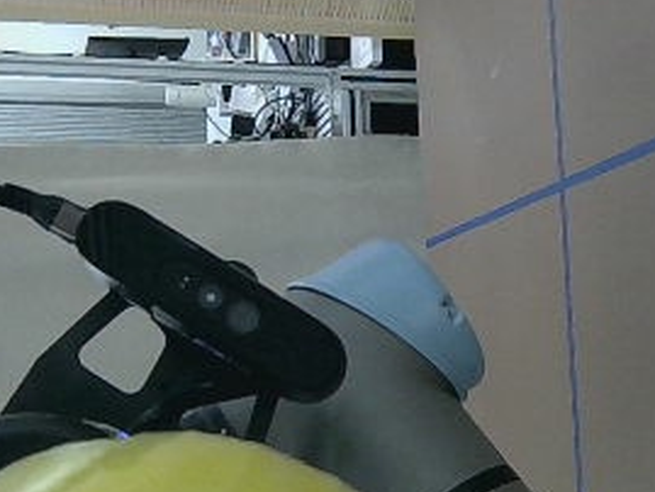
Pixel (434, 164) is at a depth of 133.5 centimeters.
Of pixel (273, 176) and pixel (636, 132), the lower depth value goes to pixel (636, 132).
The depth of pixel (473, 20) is 120.0 centimeters.
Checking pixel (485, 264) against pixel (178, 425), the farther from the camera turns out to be pixel (485, 264).
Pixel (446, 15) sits 128.9 centimeters from the camera.
